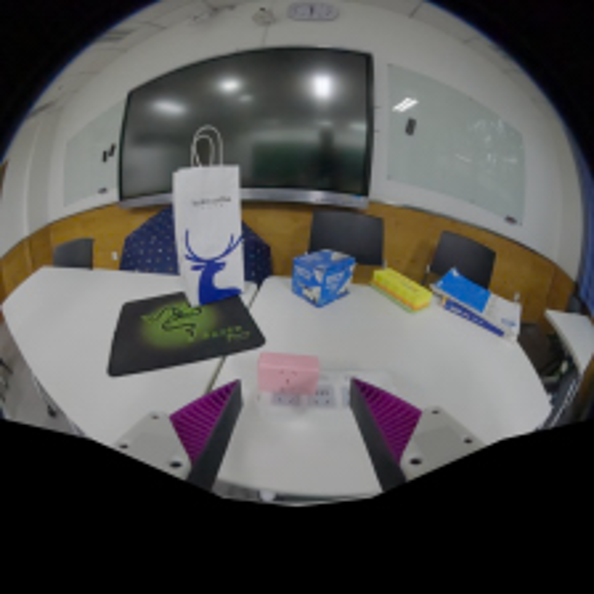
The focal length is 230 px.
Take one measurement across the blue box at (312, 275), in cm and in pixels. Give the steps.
Physical size: about 13.3 cm
Edge pixels: (292, 270), (349, 284)
Size in pixels = sqrt((349 - 292)^2 + (284 - 270)^2) = 59 px
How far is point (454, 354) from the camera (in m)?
0.377
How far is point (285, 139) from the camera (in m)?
1.123
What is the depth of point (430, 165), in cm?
119.0
